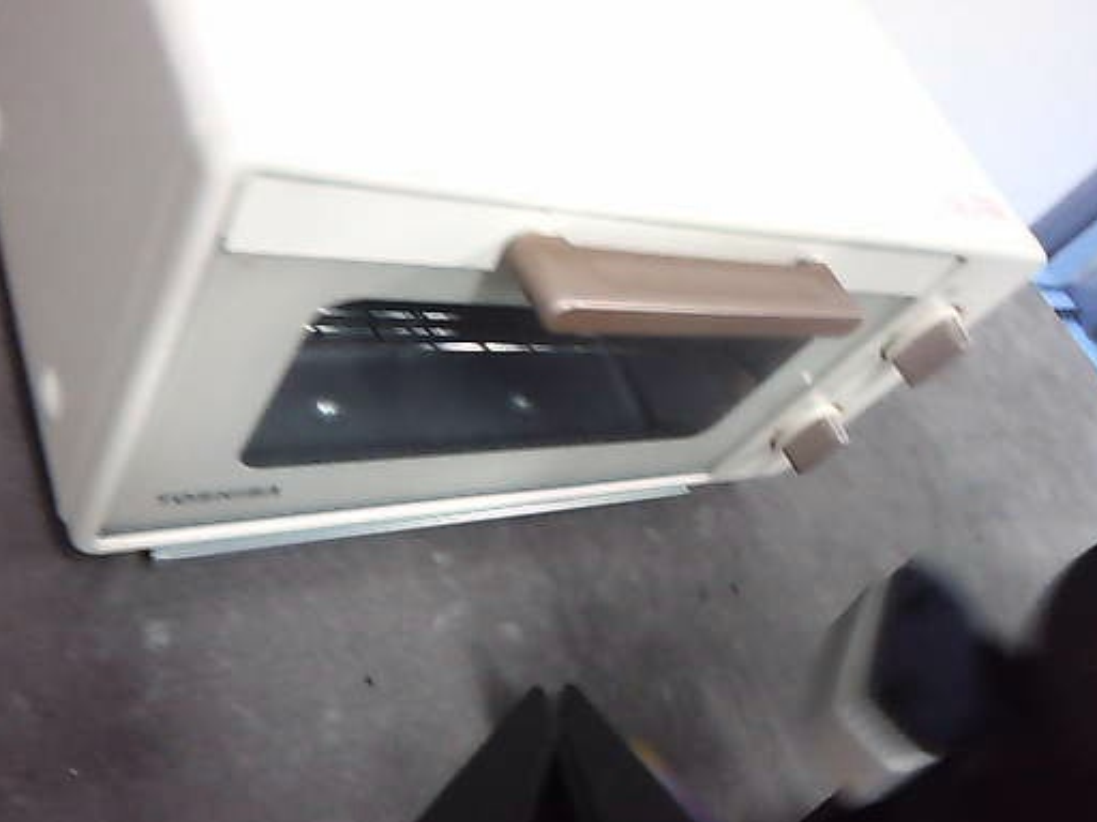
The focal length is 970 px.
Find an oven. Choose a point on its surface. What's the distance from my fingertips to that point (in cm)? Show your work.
Where the fingertips would meet: pixel (564, 712), depth ≈ 12.3 cm
Oven: pixel (496, 93), depth ≈ 26.2 cm
Forward = object depth - fingertip depth = 26.2 - 12.3 = 13.9 cm
Right of the fingertips ≈ -1.7 cm
Down from the fingertips ≈ -13.3 cm
Total distance = sqrt(forward^2 + right^2 + down^2) = sqrt(13.9^2 + (-1.7)^2 + (-13.3)^2) = 19.3 cm
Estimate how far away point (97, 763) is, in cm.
31.6
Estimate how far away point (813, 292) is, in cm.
31.6
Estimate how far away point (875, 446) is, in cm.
67.4
